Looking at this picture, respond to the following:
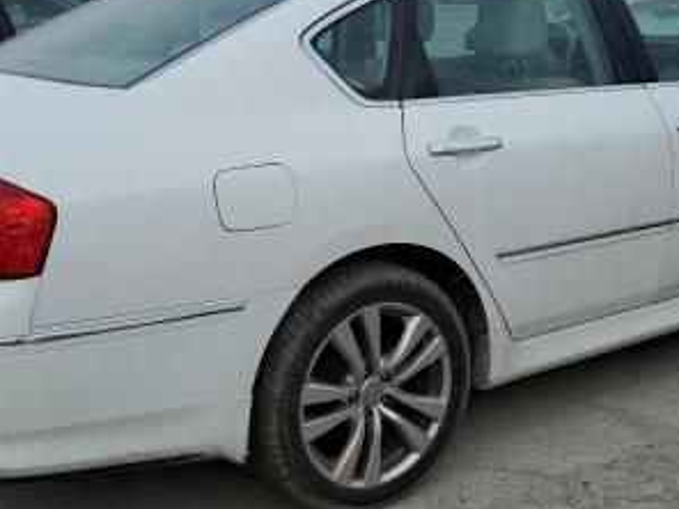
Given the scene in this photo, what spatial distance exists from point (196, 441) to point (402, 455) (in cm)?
70

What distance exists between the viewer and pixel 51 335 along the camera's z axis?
2.80m

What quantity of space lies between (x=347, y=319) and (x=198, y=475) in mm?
873

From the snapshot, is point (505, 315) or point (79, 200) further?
point (505, 315)

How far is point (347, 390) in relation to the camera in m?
3.28

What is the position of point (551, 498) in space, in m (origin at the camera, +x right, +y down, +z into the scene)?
(0.62, 0.71, 3.51)

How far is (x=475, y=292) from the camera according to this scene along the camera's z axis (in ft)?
11.5

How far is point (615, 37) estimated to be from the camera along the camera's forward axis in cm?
391

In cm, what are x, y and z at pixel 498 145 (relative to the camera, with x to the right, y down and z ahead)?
(46, -31, 345)

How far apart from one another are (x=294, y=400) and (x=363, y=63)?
0.96 m

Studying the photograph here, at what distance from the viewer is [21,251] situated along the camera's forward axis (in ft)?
9.09

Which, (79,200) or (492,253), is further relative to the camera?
(492,253)

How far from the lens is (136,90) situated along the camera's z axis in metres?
3.10

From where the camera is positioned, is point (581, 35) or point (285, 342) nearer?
point (285, 342)

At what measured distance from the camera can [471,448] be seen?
3861 mm

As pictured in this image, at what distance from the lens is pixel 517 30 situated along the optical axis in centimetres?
374

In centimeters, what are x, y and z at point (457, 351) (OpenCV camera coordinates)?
(34, 28, 349)

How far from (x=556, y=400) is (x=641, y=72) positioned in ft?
3.86

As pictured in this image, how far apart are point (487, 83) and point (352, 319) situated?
88cm

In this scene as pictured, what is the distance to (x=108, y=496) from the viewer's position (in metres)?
3.65

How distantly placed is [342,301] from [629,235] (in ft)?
3.64
